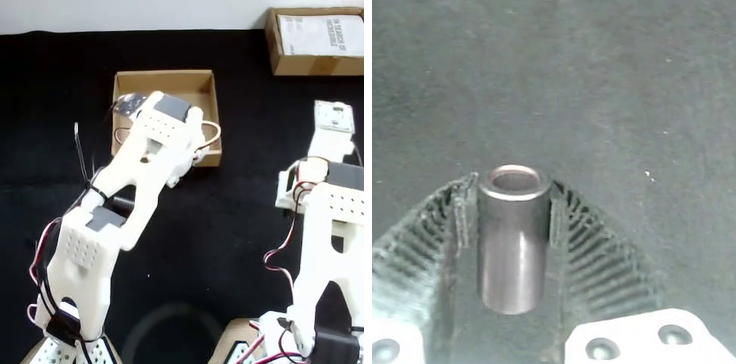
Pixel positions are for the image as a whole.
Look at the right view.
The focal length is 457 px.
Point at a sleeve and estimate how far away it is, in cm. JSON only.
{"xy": [513, 241], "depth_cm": 11.9}
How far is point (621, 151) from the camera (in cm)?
20.6
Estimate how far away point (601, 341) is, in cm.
7.6
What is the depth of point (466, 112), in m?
0.205
